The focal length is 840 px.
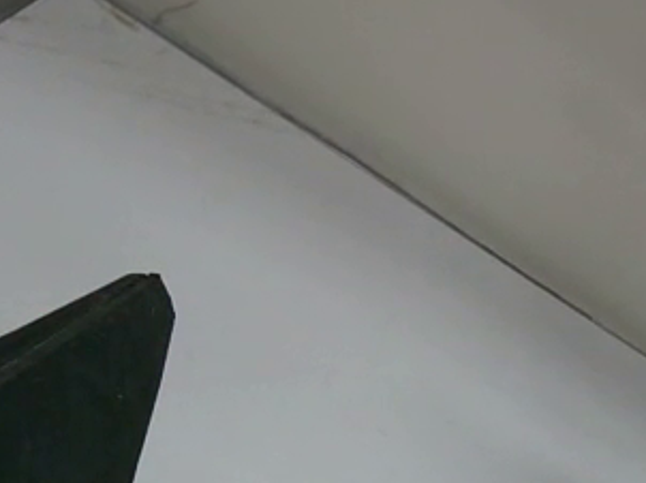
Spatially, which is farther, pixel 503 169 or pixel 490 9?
pixel 503 169

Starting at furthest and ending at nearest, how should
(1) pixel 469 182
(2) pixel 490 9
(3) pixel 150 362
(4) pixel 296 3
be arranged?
(1) pixel 469 182 > (4) pixel 296 3 > (2) pixel 490 9 > (3) pixel 150 362

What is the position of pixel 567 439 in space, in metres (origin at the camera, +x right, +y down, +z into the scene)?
(0.208, 0.168, 0.697)

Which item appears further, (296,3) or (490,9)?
(296,3)

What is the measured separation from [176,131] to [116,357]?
0.584m

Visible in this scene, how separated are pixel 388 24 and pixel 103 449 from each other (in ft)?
2.169

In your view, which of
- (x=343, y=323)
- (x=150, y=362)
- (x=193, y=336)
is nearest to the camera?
(x=150, y=362)

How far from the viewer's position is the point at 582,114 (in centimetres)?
74.1

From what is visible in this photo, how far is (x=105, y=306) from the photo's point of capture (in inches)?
5.17

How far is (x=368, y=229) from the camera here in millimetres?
749

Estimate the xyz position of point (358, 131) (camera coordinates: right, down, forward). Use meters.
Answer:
(0.036, -0.108, 0.817)

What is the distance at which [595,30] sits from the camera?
2.272 ft

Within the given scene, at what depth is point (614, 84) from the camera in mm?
716

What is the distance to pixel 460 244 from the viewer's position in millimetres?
808

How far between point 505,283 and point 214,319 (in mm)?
326

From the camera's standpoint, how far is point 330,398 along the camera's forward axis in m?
0.598

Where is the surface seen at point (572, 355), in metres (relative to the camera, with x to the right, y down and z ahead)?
(0.237, 0.109, 0.779)

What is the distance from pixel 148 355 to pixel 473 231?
72.6 centimetres

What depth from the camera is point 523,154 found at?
30.79 inches

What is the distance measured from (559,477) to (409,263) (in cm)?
22.1

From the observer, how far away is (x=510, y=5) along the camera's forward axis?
0.702 m

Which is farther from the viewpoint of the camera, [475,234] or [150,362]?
[475,234]

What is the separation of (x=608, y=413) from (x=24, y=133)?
54.1 cm
